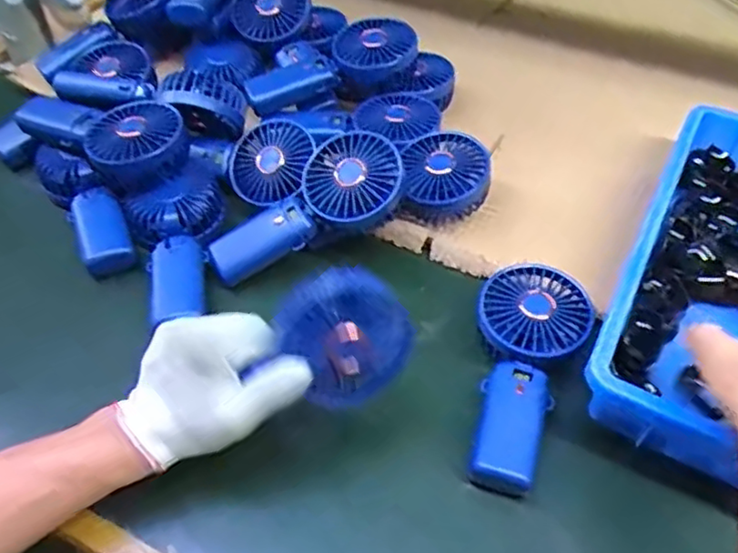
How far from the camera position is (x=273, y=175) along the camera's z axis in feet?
2.015

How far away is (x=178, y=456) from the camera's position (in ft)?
1.409

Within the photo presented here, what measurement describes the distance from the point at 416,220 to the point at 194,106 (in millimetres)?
236

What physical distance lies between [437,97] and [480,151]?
0.397ft

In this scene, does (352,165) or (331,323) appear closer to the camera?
(331,323)

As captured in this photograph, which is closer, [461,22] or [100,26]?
[100,26]

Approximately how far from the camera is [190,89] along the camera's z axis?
0.616m

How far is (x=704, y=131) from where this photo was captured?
24.95 inches

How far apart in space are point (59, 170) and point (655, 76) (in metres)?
0.709

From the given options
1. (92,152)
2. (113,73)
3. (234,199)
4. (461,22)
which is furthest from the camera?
(461,22)

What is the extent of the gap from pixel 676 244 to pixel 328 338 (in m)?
0.312

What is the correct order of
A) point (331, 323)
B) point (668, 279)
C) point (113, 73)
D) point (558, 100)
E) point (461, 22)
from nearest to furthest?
1. point (331, 323)
2. point (668, 279)
3. point (113, 73)
4. point (558, 100)
5. point (461, 22)

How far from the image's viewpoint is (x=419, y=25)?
3.667 ft

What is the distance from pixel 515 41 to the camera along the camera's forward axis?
857mm

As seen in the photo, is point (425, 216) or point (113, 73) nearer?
point (425, 216)

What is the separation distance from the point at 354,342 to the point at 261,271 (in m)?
0.187

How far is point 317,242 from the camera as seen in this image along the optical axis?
1.925 ft

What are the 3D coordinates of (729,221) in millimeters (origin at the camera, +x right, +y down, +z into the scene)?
(311, -48, 572)

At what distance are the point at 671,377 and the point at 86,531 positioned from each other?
0.417m

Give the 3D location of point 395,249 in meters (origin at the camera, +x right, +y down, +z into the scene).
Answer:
(0.025, -0.025, 0.622)

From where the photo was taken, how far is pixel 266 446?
1.553 feet

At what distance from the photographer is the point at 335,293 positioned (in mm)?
405

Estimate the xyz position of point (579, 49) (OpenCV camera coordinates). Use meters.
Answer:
(0.269, -0.291, 0.847)
